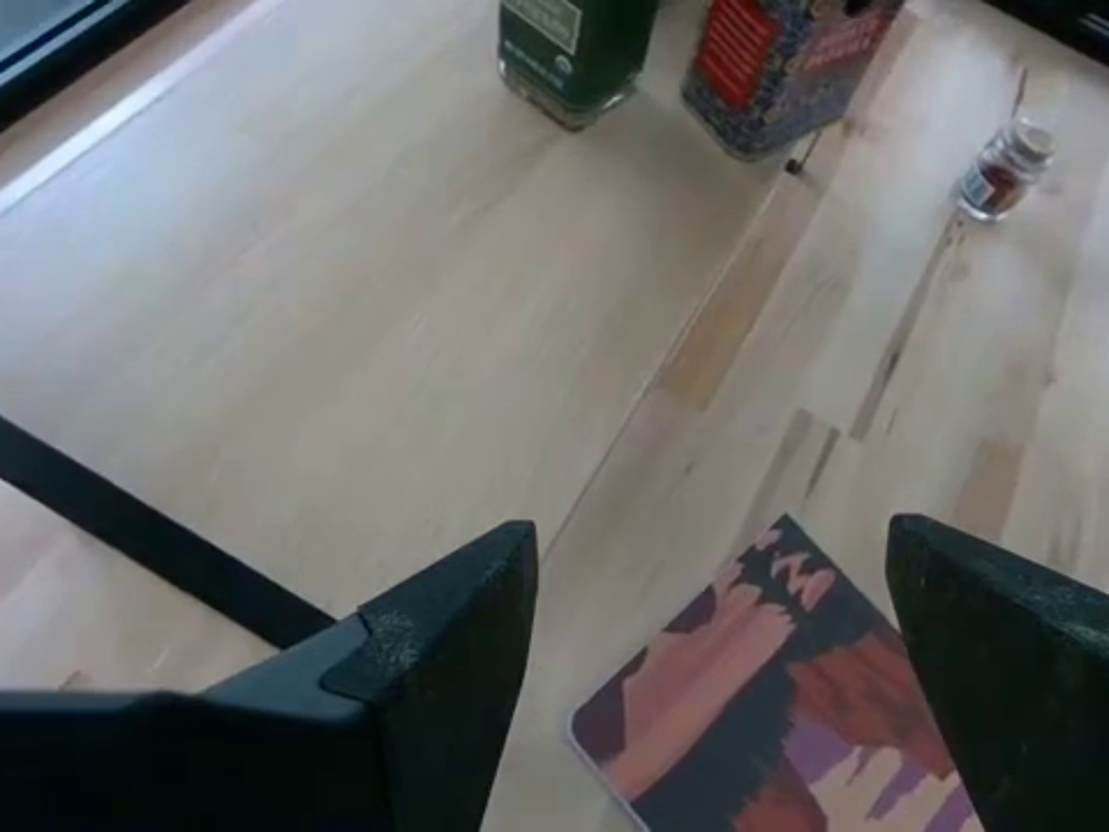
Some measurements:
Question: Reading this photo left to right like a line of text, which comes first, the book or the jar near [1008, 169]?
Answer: the book

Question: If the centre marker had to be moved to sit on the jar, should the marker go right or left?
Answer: right

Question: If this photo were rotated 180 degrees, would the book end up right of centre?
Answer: no

